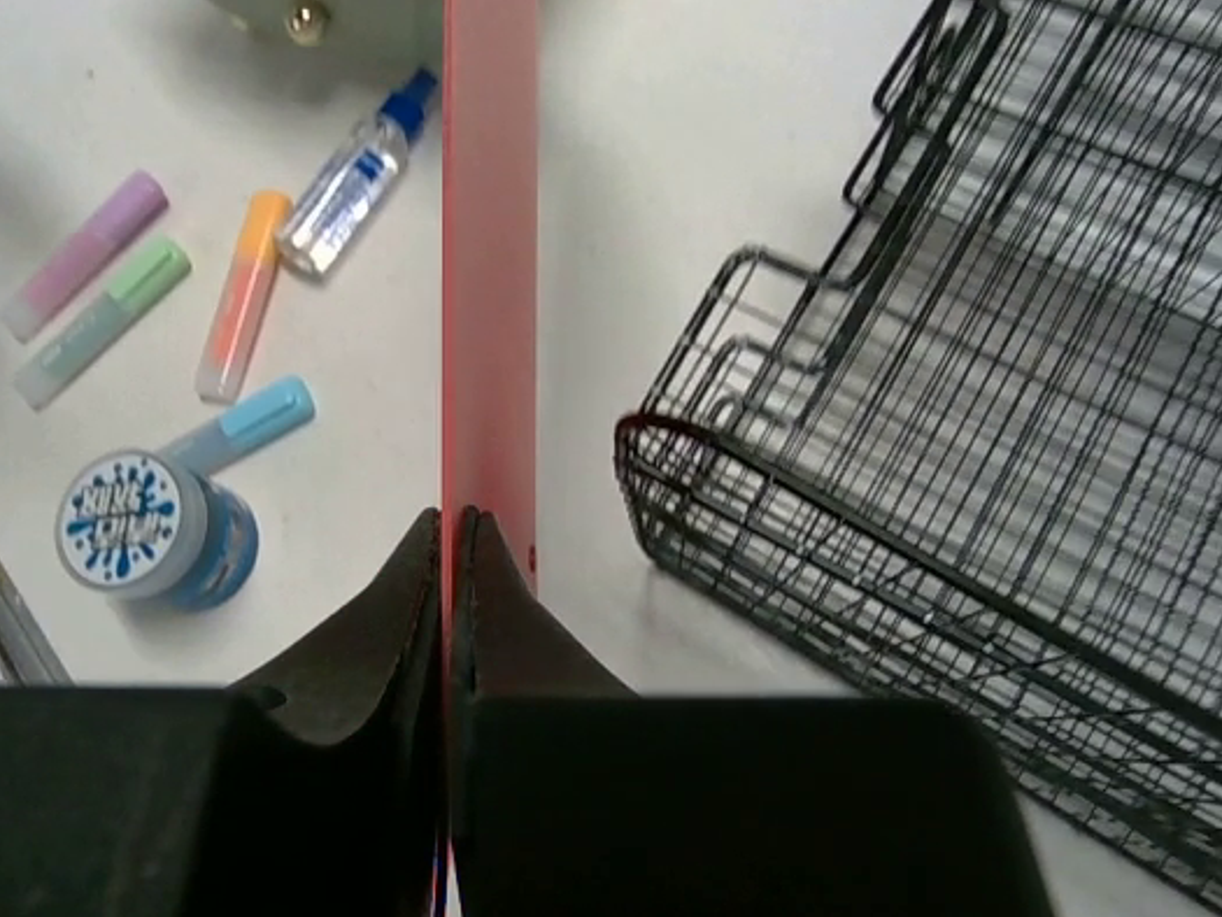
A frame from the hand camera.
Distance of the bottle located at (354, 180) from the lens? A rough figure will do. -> About 48 centimetres
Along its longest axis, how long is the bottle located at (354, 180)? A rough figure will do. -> About 13 centimetres
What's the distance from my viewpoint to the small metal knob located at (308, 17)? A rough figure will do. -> About 47 centimetres
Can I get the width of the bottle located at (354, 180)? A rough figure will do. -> About 3 centimetres
